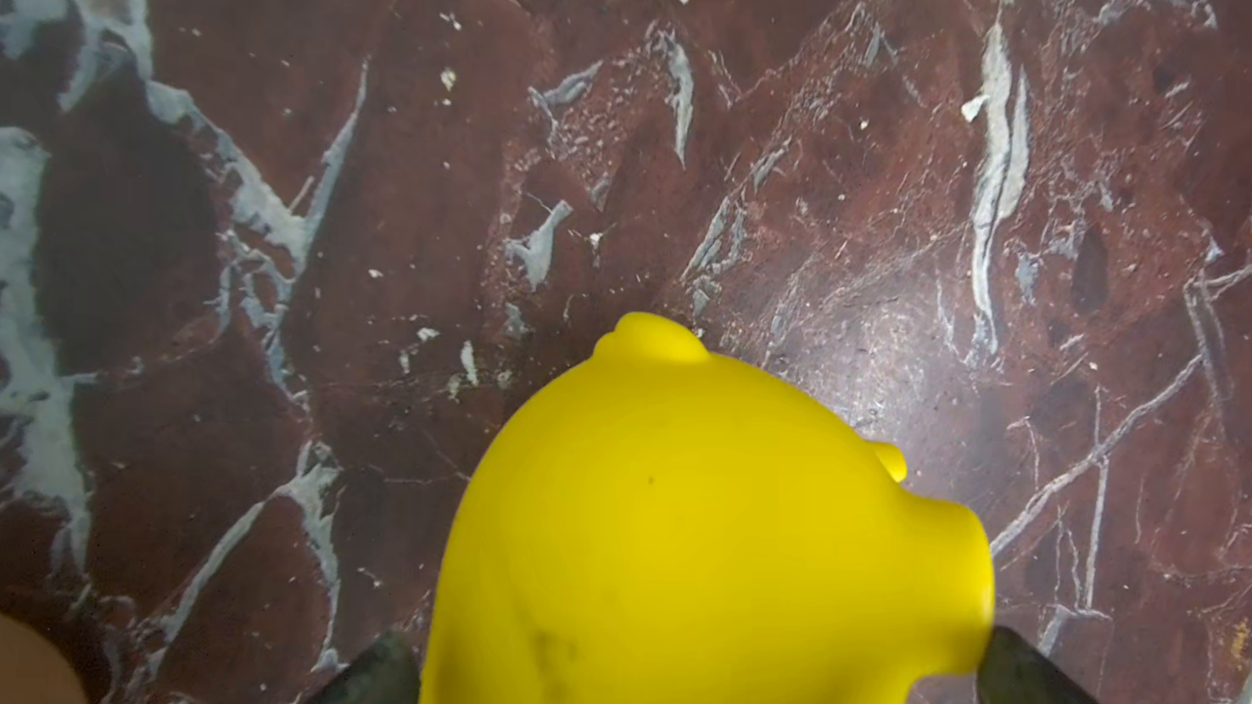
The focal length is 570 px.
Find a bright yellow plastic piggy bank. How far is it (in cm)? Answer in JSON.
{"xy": [706, 595], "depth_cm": 8.6}
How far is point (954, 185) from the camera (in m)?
0.193
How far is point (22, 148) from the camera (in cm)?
15.1
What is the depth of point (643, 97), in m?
0.175
